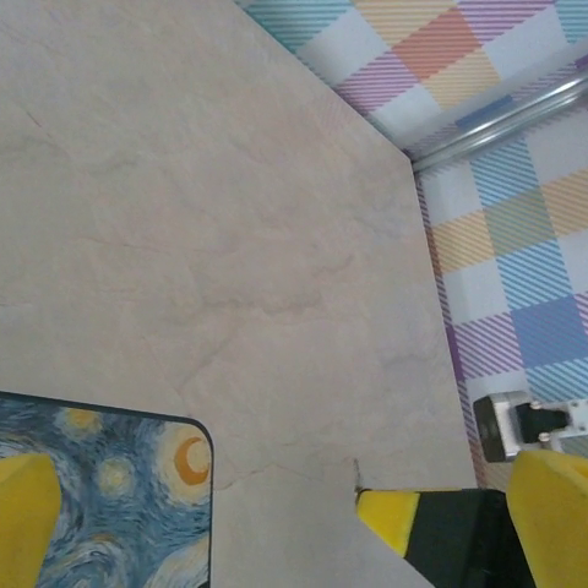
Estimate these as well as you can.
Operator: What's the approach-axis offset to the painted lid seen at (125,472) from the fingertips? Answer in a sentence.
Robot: Ignoring sideways offset, the painted lid seen at (125,472) is ahead of the fingertips along the approach axis by 6.6 centimetres.
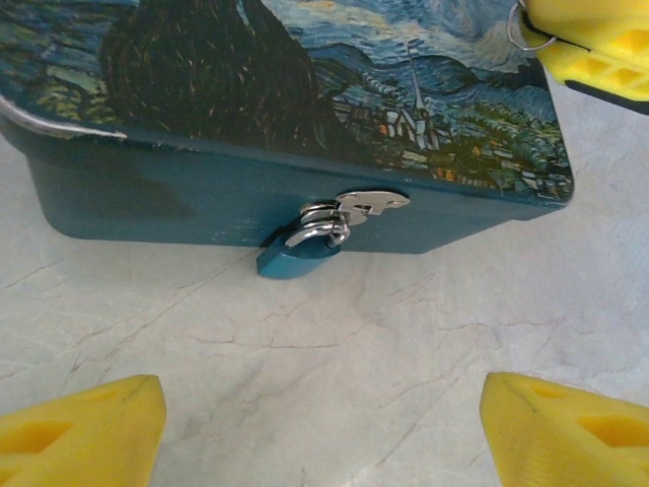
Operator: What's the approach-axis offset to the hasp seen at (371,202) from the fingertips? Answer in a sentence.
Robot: Ignoring sideways offset, the hasp seen at (371,202) is ahead of the fingertips along the approach axis by 3.8 centimetres.
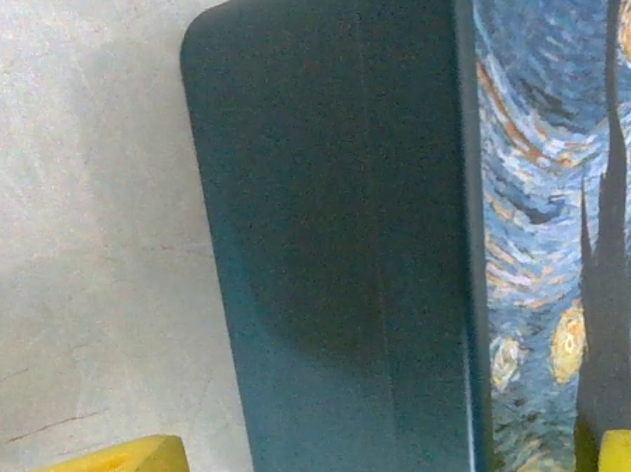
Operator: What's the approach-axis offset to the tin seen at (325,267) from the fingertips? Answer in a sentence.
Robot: Ignoring sideways offset, the tin seen at (325,267) is ahead of the fingertips along the approach axis by 0.5 centimetres.
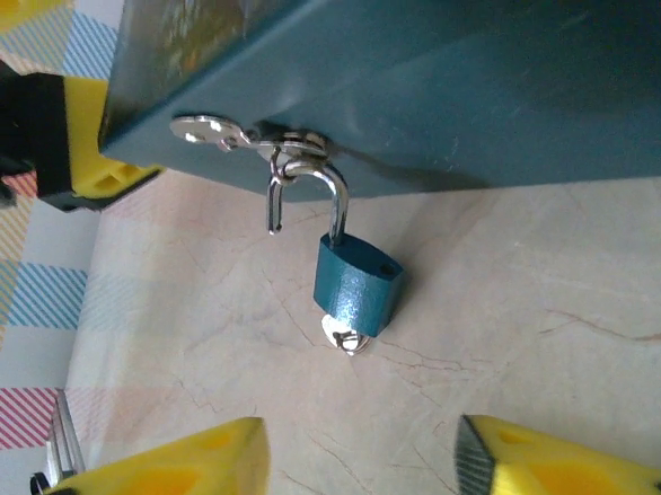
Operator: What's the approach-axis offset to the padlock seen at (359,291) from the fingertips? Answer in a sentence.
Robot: Ignoring sideways offset, the padlock seen at (359,291) is ahead of the fingertips along the approach axis by 3.9 centimetres.
